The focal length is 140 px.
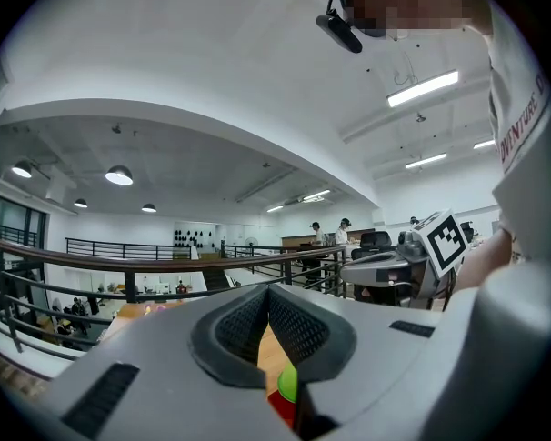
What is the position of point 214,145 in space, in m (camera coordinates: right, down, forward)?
(-1.390, -1.737, 2.717)

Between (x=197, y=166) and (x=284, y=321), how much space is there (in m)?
4.310

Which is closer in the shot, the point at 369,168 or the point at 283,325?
the point at 283,325

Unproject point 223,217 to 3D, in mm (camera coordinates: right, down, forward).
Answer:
(-2136, -109, 5357)

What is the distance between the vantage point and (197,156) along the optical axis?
9.878 ft

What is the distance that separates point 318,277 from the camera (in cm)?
251.8

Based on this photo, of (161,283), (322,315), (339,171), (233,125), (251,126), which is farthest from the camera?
(161,283)

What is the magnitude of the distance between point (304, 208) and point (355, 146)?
3.033 meters

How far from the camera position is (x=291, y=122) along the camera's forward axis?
5.406 feet

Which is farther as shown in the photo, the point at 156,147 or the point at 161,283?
the point at 161,283

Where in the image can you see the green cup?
(289, 383)

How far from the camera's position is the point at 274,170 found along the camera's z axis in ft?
13.074

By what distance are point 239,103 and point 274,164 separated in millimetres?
2582

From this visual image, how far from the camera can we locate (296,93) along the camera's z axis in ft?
5.825

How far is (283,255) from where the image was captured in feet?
4.066

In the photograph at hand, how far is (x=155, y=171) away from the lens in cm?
316.3

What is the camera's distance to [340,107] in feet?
6.780

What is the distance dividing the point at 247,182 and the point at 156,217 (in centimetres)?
379.1
